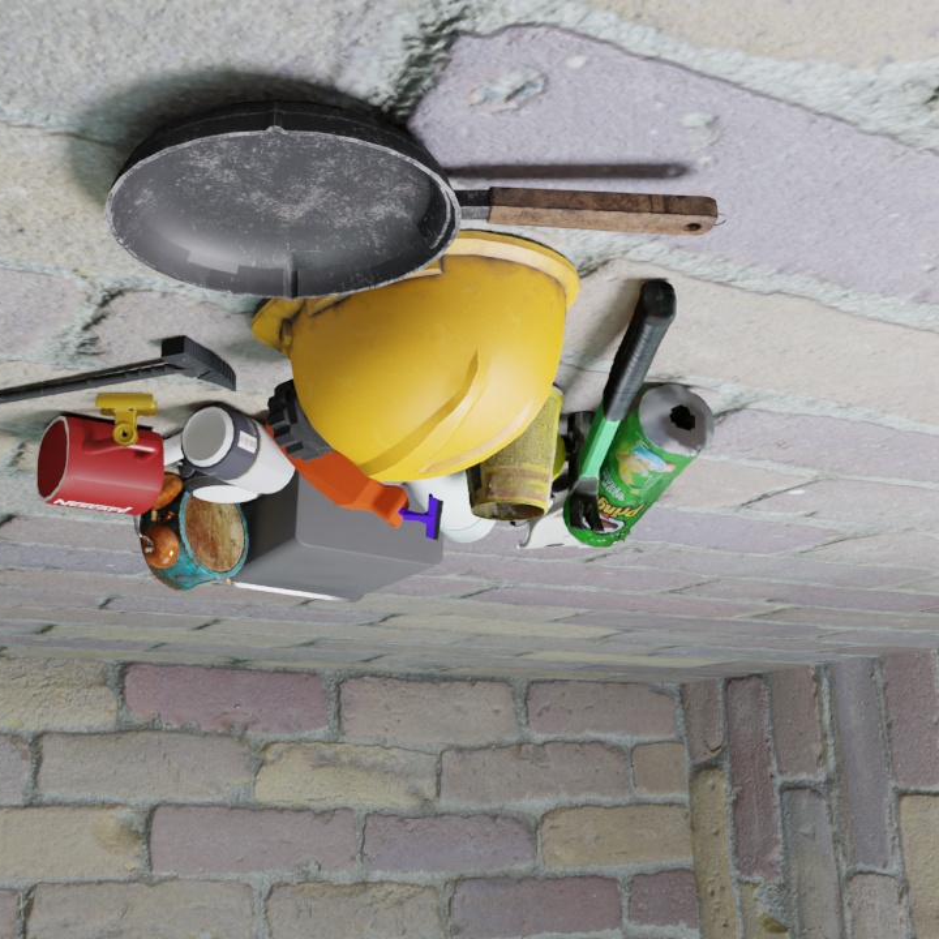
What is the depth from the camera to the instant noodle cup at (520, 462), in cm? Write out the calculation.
Opposite edges: (469, 494), (563, 403)
Real size parallel to the image plane ~ 11.6 cm
Apparent size = sqrt((563 - 469)**2 + (494 - 403)**2) = 131 px
Focal length ~ 1200 px
Depth = focal length * real size / apparent size = 1200 * 11.6 / 131 = 106.3 cm
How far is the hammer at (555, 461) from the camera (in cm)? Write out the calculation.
Opposite edges: (421, 479), (602, 456)
Real size parallel to the image plane ~ 18.6 cm
Apparent size = sqrt((602 - 421)**2 + (479 - 456)**2) = 182 px
Depth = focal length * real size / apparent size = 1200 * 18.6 / 182 = 122.6 cm
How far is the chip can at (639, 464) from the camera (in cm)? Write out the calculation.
Opposite edges: (690, 389), (589, 546)
Real size parallel to the image plane ~ 17.6 cm
Apparent size = sqrt((690 - 589)**2 + (546 - 389)**2) = 187 px
Depth = focal length * real size / apparent size = 1200 * 17.6 / 187 = 112.9 cm
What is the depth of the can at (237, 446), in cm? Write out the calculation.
Opposite edges: (183, 467), (294, 468)
Real size parallel to the image plane ~ 10.5 cm
Apparent size = sqrt((294 - 183)**2 + (468 - 467)**2) = 111 px
Depth = focal length * real size / apparent size = 1200 * 10.5 / 111 = 113.5 cm
